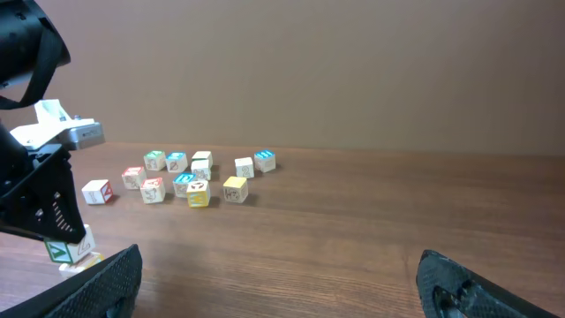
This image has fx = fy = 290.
sideways offset the cat cube at (236, 191) vs gripper
Options: 0.070 metres right | 0.070 metres left

0.070 metres left

Compute the distance along the gripper's forward axis from the finger tips to the cat cube at (236, 191).
Options: 0.857 metres | 0.190 metres | 0.518 metres | 0.314 metres

0.314 metres

